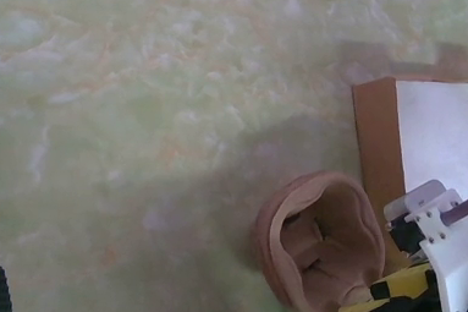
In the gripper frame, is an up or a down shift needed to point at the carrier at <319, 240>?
down
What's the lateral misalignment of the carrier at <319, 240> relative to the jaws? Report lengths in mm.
71 to the right
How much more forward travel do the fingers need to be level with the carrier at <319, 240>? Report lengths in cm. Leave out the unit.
25.1
